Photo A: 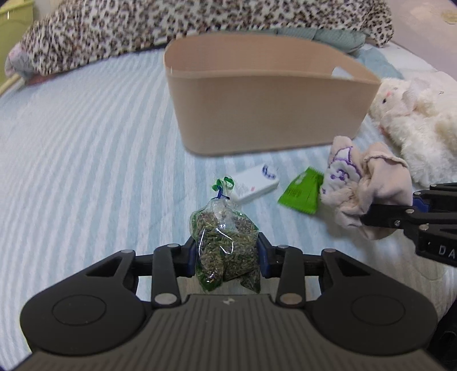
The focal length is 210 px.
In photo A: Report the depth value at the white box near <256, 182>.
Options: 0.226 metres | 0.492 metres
0.226 metres
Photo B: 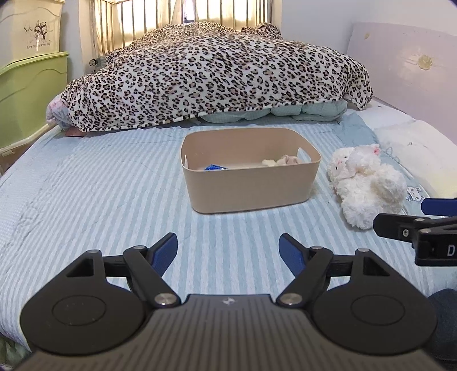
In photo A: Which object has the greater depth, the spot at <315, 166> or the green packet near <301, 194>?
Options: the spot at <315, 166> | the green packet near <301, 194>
the spot at <315, 166>
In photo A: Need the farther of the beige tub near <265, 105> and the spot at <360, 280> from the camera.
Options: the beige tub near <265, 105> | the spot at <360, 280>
the beige tub near <265, 105>
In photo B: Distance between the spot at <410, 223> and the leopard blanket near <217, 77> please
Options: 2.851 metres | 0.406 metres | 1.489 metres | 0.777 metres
0.777 metres
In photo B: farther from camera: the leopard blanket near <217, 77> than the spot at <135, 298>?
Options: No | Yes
Yes
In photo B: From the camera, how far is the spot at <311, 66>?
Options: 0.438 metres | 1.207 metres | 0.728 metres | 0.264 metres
0.728 metres
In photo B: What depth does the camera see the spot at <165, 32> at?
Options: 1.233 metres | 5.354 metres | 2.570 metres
1.233 metres
